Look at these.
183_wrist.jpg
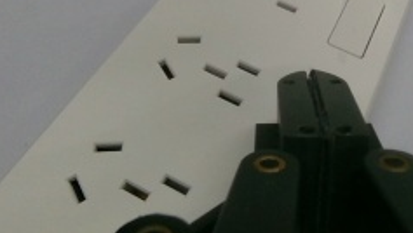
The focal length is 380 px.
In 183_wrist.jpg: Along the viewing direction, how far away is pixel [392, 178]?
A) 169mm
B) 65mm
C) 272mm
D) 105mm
B
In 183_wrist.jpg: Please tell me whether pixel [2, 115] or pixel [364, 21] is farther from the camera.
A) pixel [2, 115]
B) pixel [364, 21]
A
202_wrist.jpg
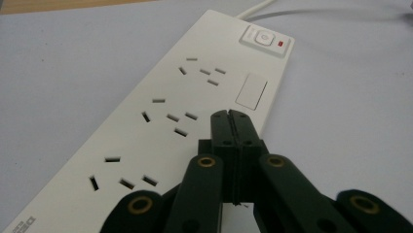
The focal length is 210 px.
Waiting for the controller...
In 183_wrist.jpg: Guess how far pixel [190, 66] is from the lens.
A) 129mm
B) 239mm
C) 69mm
A
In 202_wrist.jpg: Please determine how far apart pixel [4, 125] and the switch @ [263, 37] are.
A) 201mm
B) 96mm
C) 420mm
A
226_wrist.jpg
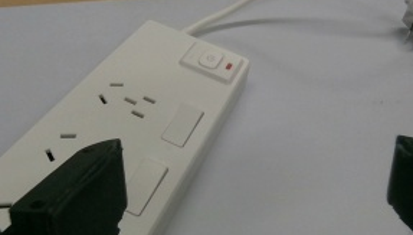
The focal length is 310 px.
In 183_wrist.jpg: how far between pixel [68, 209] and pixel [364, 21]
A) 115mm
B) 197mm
A
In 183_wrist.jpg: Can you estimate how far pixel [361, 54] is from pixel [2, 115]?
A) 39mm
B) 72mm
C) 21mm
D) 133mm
D
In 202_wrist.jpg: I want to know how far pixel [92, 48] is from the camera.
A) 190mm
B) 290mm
A
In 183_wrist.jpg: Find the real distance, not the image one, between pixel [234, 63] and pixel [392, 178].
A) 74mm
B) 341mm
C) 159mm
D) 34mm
A
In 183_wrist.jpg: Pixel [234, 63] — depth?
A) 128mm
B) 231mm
A
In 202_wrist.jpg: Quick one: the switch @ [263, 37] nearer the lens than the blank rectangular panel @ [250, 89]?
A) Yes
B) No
B
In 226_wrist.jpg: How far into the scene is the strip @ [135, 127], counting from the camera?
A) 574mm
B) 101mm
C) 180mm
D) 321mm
C
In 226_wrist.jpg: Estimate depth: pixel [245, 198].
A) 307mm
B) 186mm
B
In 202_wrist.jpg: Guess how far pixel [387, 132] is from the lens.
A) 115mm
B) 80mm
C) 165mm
C
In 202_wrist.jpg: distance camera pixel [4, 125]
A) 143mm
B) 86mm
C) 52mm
A
